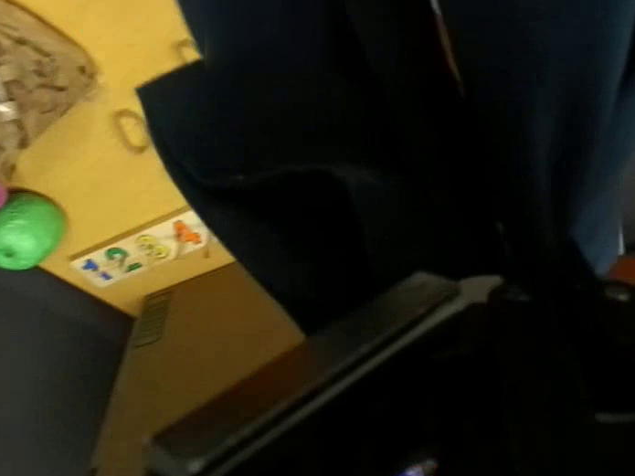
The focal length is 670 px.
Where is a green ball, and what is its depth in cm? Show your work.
Location: (23, 227)
Opposite edges: (1, 207), (42, 259)
Span in the image = √((42 − 1)² + (259 − 207)²) = 66 px
Actual span ≈ 6.6 cm
Distance from the camera = focal length × actual span ÷ span in the image = 670 × 6.6 ÷ 66 = 67.0 cm
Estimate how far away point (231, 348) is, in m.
0.72
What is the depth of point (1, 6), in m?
0.56
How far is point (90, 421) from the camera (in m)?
0.77
